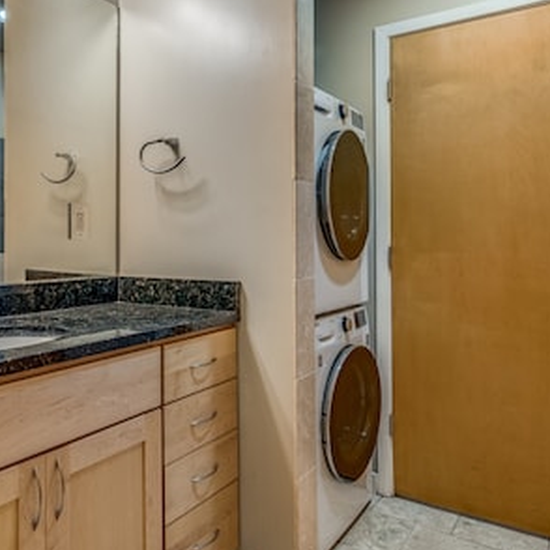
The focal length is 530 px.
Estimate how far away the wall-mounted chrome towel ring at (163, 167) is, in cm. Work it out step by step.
Edges: (138, 156), (185, 156)
Real size ≈ 17.7 cm
Size in the image = 185 − 138 = 47 px
Distance = focal length × real size / size in the image = 530 × 17.7 / 47 = 199.6 cm
